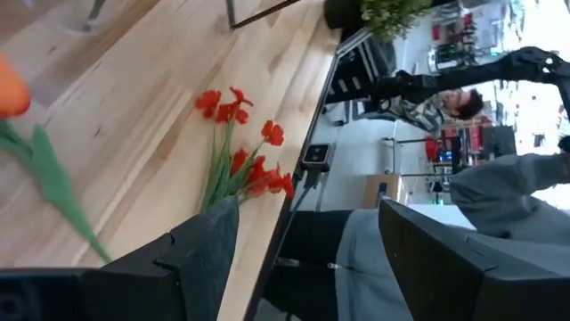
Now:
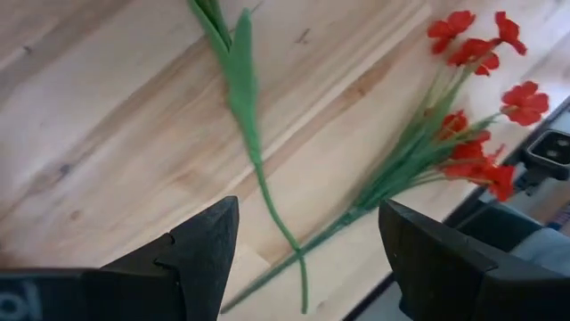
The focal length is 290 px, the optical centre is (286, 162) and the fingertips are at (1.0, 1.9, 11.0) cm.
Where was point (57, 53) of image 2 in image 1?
out of view
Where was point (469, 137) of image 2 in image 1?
[252, 163]
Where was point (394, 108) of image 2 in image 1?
[193, 160]
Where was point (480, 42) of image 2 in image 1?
[228, 105]
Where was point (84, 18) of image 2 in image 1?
out of view
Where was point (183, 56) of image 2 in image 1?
out of view
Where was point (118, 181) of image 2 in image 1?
out of view
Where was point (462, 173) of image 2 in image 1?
[263, 188]
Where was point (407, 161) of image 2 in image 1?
[217, 194]
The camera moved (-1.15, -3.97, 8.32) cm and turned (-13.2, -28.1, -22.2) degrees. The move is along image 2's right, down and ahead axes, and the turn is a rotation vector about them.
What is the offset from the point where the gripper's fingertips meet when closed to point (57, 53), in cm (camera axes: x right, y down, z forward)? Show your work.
Match in image 1: out of view, so can't triangulate
Depth by eye: about 13.6 cm
Right of the camera: about -10.9 cm
Down from the camera: about -5.2 cm
Offset = (right, down, depth) - fingertips = (-10.9, -5.2, 13.6) - (1.0, 1.9, 11.0) = (-11.9, -7.1, 2.6) cm
Between the fingers? no
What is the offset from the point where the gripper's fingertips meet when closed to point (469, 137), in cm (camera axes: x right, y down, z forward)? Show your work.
Match in image 1: (252, 163)
Lens distortion: small
With the camera's turn undone = (252, 163) rotated by (13.2, 28.1, 22.2) degrees = (414, 108)
Parallax in x = 414 - 469 = -55 px
Pixels from centre = 414 - 286 = 128 px
Depth = (focal length * move right - pixels from centre * move ahead) / parallax = (290 * (-1.15) - 128 * 8.32) / (-55) = (-333.5 - 1064.96) / (-55) = -1398.46 / (-55) = 25.4 cm
Right of the camera: about 16.3 cm
Down from the camera: about -2.2 cm
Offset = (right, down, depth) - fingertips = (16.3, -2.2, 25.4) - (1.0, 1.9, 11.0) = (15.3, -4.1, 14.4) cm
Between the fingers? no
